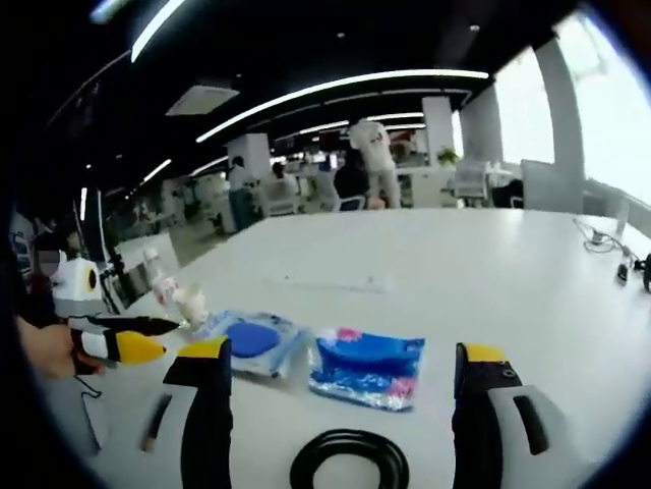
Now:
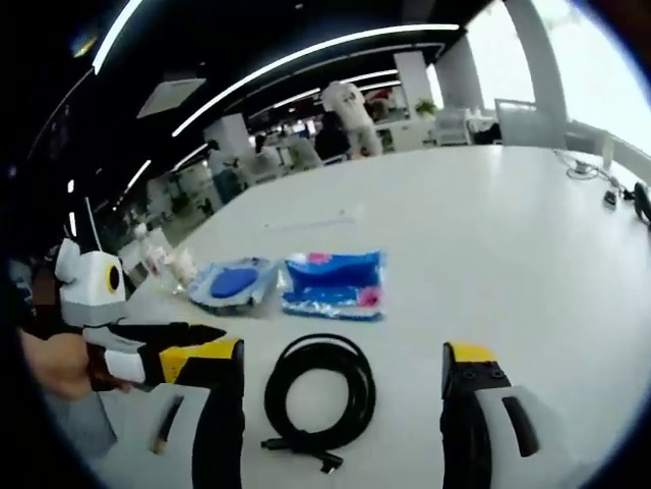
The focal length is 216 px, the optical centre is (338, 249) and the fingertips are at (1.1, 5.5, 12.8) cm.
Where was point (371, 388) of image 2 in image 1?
[402, 475]
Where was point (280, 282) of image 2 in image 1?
[309, 360]
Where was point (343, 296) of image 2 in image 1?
[375, 384]
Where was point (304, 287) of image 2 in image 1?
[333, 368]
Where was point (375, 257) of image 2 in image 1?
[415, 353]
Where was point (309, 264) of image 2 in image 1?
[339, 341]
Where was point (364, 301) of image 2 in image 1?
[397, 391]
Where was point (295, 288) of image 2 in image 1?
[324, 368]
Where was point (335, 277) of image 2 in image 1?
[368, 364]
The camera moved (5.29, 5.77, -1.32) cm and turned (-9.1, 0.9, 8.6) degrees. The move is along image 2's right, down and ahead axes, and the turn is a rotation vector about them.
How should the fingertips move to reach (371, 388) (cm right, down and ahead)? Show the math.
Same point in image 1: (402, 475)
Lens distortion: too large to triangulate
Estimated depth ≈ 14.7 cm
Right of the camera ≈ 2.7 cm
Down from the camera ≈ 11.2 cm
From the fingertips = (right, down, depth) - fingertips = (2.7, 11.2, 14.7) - (1.1, 5.5, 12.8) = (1.6, 5.7, 1.9) cm
Between the fingers? no
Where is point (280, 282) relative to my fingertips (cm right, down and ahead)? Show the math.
Same point in image 1: (309, 360)
Lens distortion: small
Without the rotation = (309, 360) rotated by (9.1, -0.9, -8.6) degrees = (321, 323)
Disparity in x = 321 - 280 = 41 px
Pixels from centre = 321 - 338 = -17 px
Depth = (focal length · move right - pixels from centre · move ahead) / disparity = (216 · 5.29 - (-17) · (-1.32)) / 41 = (1142.64 - 22.44) / 41 = 1120.2 / 41 = 27.3 cm
Right of the camera ≈ -7.7 cm
Down from the camera ≈ 4.3 cm
From the fingertips = (right, down, depth) - fingertips = (-7.7, 4.3, 27.3) - (1.1, 5.5, 12.8) = (-8.8, -1.2, 14.5) cm
Between the fingers? no
